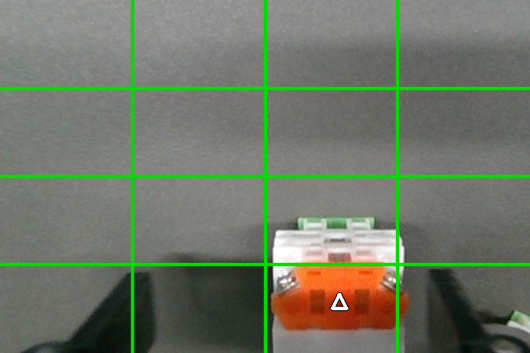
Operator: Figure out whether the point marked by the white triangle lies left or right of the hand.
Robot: right
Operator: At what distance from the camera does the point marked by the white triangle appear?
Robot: 5 inches
